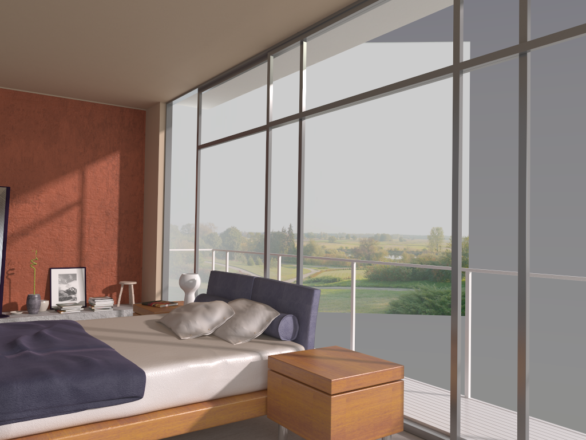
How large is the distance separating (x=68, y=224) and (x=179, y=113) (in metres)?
18.4

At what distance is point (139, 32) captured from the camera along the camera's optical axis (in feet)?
15.3

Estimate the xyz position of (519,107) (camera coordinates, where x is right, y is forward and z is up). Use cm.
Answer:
(129, 288, 64)

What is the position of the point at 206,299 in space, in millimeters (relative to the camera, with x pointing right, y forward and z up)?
(-776, 4571, -714)

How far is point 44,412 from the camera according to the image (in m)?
2.52

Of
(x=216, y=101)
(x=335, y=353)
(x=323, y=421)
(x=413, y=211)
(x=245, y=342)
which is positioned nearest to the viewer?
(x=323, y=421)

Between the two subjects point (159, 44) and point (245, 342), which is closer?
point (245, 342)

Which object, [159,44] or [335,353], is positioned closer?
[335,353]

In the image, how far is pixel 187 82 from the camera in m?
6.21

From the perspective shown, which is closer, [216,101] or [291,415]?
[291,415]

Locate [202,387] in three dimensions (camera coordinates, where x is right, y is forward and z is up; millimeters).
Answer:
(-543, 3038, -999)

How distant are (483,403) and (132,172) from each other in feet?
18.6

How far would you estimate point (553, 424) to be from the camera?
134 inches

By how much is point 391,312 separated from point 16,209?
1927 centimetres

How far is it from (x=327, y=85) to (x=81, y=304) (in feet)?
62.9

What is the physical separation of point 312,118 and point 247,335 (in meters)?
21.2

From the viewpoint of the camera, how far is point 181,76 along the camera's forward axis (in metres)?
5.97

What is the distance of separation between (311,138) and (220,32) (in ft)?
64.1

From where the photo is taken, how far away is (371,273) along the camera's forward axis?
23.6m

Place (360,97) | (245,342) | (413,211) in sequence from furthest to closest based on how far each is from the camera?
(413,211) > (360,97) > (245,342)

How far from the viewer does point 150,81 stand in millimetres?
6171

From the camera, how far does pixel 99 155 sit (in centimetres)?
723

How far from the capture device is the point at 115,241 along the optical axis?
24.1 ft
